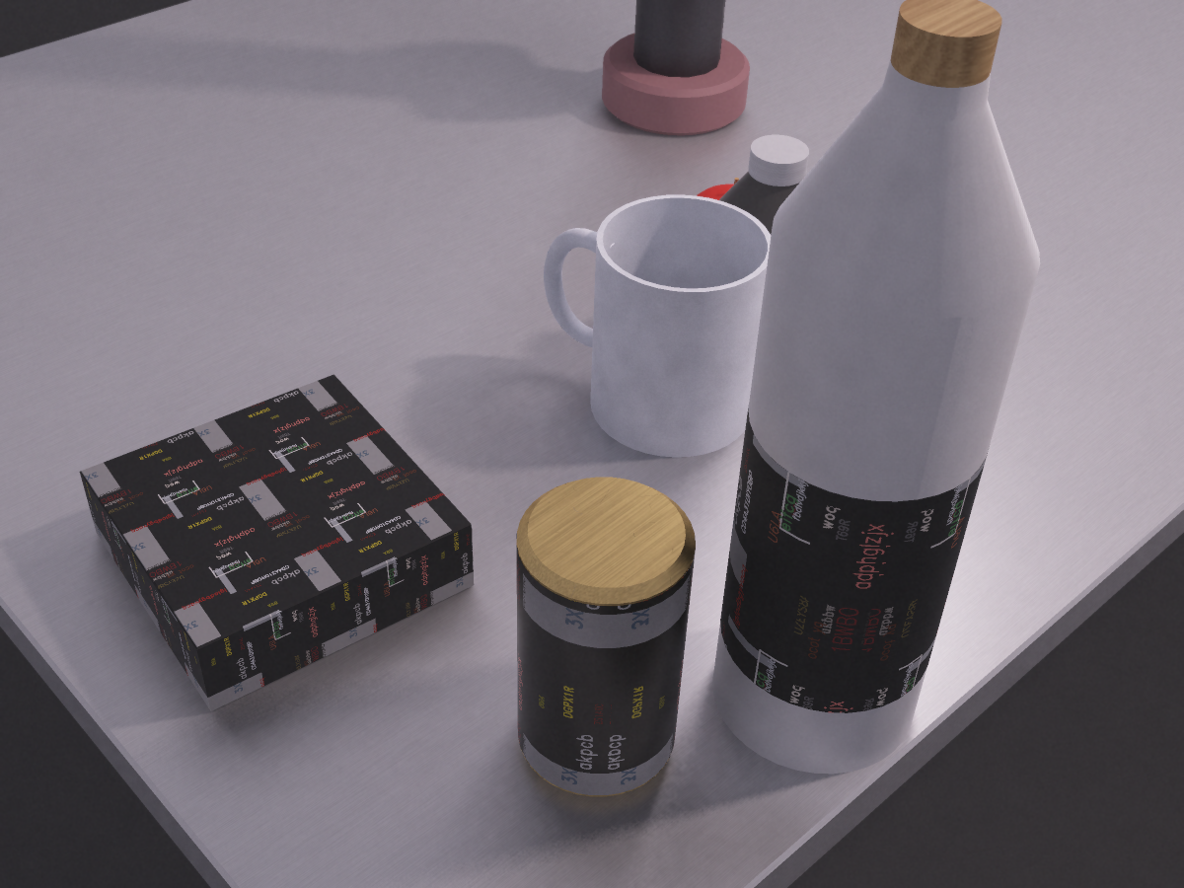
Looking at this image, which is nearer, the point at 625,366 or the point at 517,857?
the point at 517,857

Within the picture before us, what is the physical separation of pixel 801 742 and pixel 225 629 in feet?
0.789

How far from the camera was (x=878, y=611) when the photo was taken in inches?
20.80

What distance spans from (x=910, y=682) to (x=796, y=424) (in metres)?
0.144

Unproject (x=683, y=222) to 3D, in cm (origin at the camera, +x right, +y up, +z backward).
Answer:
(4.8, 11.6, -74.6)

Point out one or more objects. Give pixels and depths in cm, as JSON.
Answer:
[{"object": "mug", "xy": [667, 334], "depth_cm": 69.0}, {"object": "box", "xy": [277, 536], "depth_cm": 63.0}]

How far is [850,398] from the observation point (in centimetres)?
46.7

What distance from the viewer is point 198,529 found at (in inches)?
24.89

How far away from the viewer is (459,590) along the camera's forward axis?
662mm

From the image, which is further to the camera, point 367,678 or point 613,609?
point 367,678

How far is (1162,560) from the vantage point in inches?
79.18

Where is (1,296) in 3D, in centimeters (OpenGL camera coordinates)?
(-34.3, 8.6, -83.0)

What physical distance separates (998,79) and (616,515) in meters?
0.691

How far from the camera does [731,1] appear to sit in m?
1.168

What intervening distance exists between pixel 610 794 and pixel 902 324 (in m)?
0.240

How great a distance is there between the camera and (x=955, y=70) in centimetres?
41.8

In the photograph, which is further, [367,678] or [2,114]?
[2,114]

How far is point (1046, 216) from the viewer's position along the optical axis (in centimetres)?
93.0
